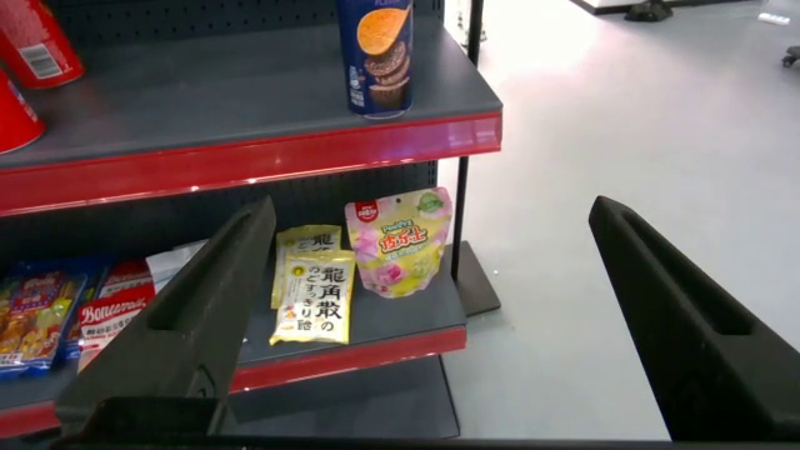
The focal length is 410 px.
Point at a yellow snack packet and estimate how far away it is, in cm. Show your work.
Pixel: (320, 270)
Endpoints: (284, 295), (350, 301)
Size in pixels = √((350 − 284)² + (301 − 295)²) = 66 px
True size ≈ 11.9 cm
Distance = focal length × true size ÷ size in pixels = 410 × 11.9 ÷ 66 = 73.9 cm
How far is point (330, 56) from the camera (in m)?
0.51
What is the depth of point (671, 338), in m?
0.09
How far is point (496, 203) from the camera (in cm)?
177.4
